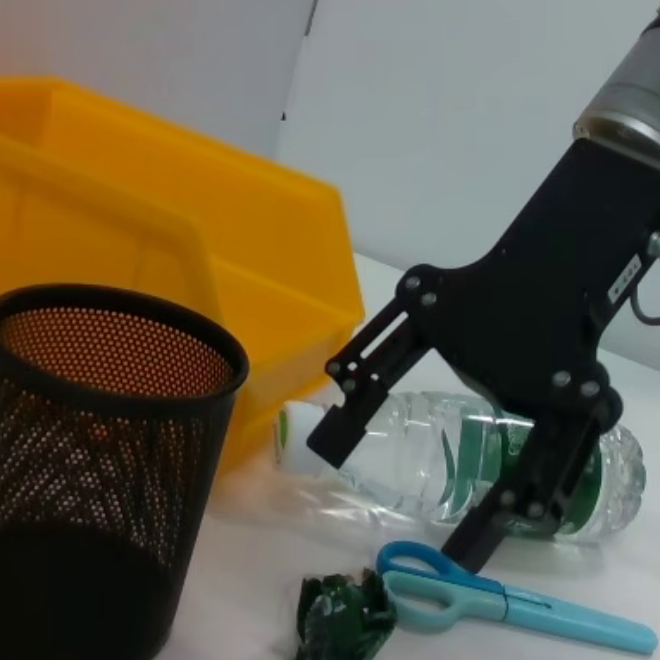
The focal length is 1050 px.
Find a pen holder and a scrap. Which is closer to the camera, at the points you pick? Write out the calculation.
Pen holder: pixel (85, 514), depth ~ 31.7 cm
Scrap: pixel (343, 629), depth ~ 36.4 cm
Compare the depths: 31.7 < 36.4
Closer: pen holder
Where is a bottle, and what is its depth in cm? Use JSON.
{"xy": [410, 452], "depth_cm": 47.3}
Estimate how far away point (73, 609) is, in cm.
32.5
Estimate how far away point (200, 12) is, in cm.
71.8
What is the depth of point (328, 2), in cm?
87.4
